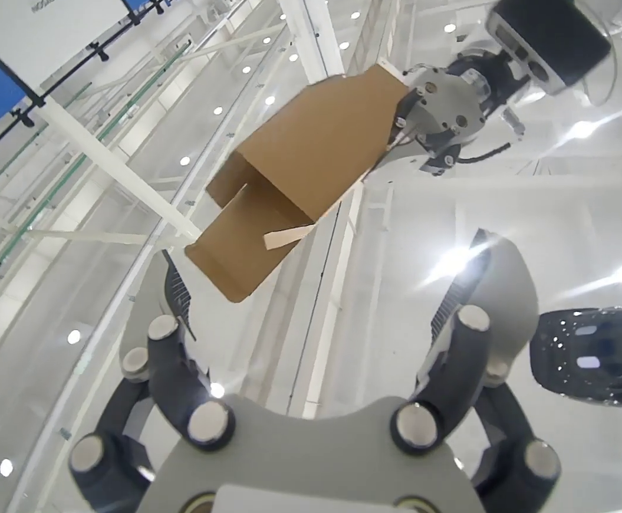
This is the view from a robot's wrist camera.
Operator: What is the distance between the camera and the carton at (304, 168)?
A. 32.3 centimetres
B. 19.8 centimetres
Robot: B
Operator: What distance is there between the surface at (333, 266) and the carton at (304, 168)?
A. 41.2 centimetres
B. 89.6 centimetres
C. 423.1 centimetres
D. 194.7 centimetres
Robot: C
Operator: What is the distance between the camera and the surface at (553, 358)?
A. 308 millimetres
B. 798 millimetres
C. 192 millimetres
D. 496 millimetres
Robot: D
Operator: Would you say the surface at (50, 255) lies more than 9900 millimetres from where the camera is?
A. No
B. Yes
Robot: A
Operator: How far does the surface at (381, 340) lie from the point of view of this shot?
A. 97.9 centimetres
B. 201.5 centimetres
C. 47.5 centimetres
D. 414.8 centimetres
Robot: D
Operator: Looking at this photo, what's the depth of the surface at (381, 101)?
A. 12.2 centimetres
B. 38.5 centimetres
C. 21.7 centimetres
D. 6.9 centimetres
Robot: C
